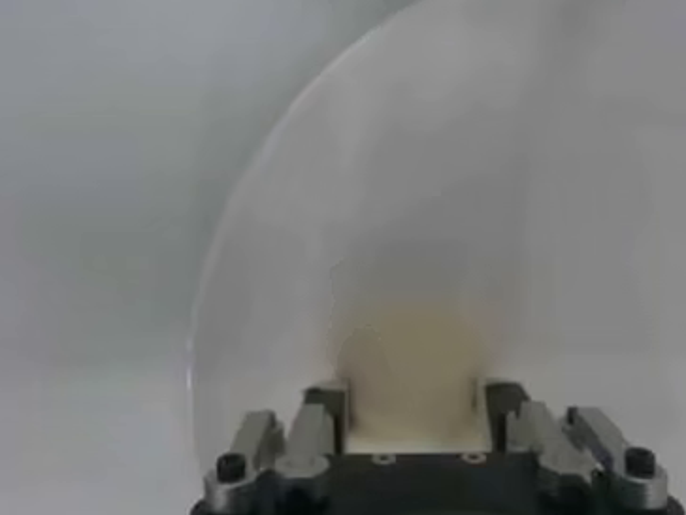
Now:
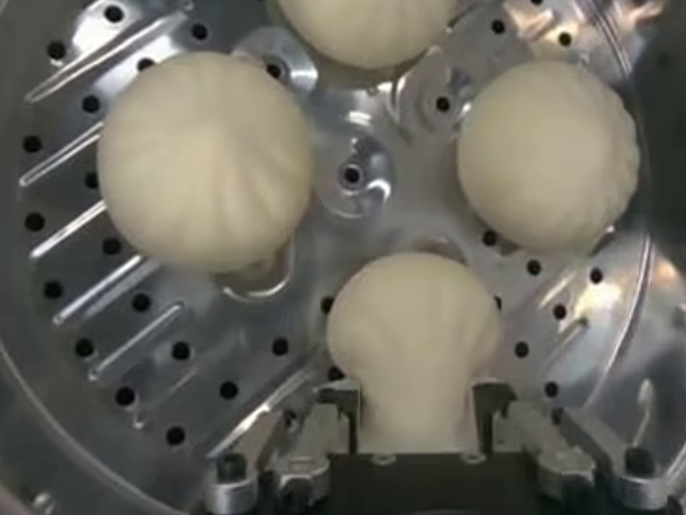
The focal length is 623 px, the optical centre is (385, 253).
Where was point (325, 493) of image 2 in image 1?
on the gripper
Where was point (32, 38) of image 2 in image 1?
out of view
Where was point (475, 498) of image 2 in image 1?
on the gripper
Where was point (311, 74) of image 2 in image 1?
out of view
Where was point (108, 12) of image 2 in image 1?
out of view
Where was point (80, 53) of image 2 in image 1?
out of view
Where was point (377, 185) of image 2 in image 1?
out of view
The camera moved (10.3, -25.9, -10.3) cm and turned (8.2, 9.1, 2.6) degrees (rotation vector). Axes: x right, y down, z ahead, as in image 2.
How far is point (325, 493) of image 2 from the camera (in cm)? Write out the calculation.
In image 1: it moves with the camera, so can't triangulate
Depth by eye ≈ 14.9 cm
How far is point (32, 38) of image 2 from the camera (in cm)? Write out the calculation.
In image 1: out of view, so can't triangulate
Depth by eye ≈ 22.6 cm
